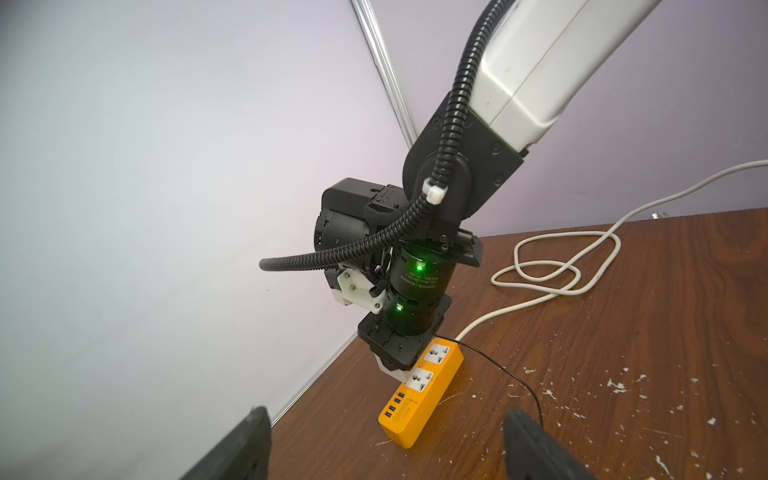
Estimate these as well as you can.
Query: In the eye-in-hand camera, how far vertically is the orange power strip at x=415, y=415 from the gripper's approach line? Give it in millimeters. Return JSON. Positive means up.
Result: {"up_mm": -243}
Query: How much does the wrist need to advance for the fingertips to be even with the orange power strip? Give it in millimeters. Return JSON.
Result: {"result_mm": 170}
Query: State whether the orange power strip appears left or right of the gripper. Return JSON.
Result: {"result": "right"}
